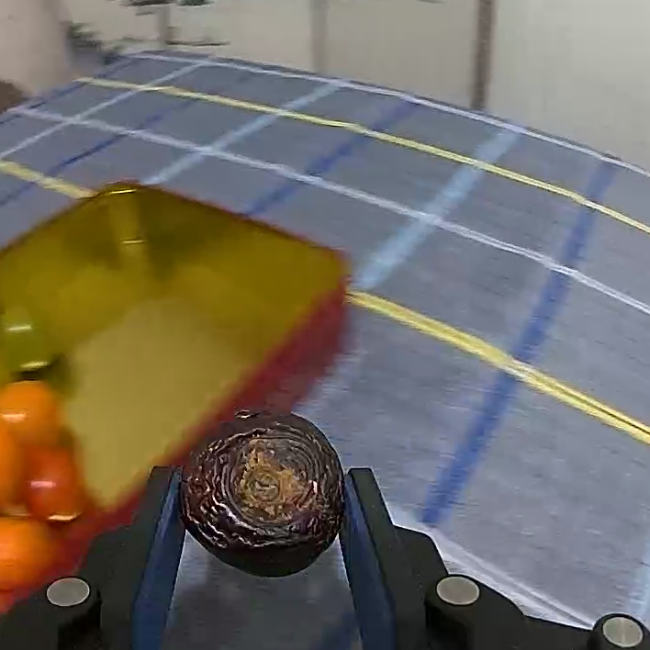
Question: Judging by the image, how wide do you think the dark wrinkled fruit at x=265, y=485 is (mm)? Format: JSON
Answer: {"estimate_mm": 33}

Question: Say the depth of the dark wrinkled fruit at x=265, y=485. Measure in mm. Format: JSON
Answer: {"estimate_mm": 108}

